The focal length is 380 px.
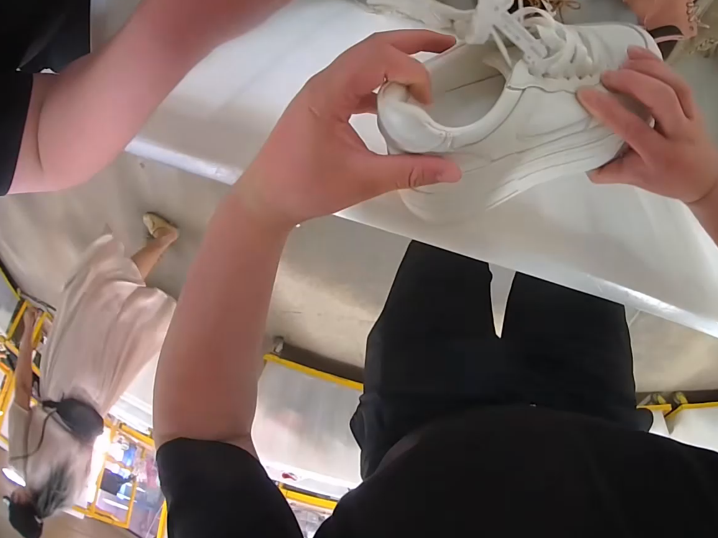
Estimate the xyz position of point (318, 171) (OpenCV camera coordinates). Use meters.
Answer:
(-0.025, -0.056, 0.217)

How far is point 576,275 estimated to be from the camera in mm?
369

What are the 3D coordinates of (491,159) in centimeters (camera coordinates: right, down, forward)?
(8.6, -7.4, 23.5)

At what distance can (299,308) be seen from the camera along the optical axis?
81.49 inches

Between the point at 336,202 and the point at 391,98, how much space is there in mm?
71

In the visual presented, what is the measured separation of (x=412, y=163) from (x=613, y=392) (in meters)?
0.46

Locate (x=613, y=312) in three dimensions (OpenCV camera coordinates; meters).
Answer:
(0.375, 0.070, 0.475)

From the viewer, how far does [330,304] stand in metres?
1.96

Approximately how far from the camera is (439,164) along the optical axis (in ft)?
0.71

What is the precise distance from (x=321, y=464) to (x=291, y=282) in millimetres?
1157

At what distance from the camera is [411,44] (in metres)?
0.21

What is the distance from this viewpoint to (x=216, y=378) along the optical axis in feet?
0.92

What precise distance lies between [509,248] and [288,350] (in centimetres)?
214.6

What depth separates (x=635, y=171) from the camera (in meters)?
0.24

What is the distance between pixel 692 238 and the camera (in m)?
0.39

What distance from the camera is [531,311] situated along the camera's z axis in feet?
1.82
